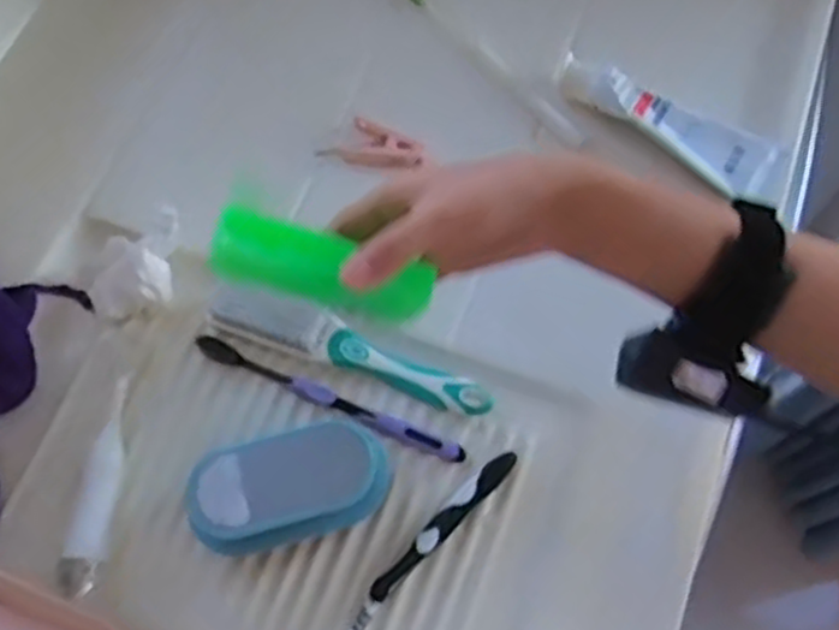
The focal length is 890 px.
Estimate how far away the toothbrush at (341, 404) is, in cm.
55.0
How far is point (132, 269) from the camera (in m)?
0.548
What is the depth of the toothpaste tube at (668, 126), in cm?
61.7
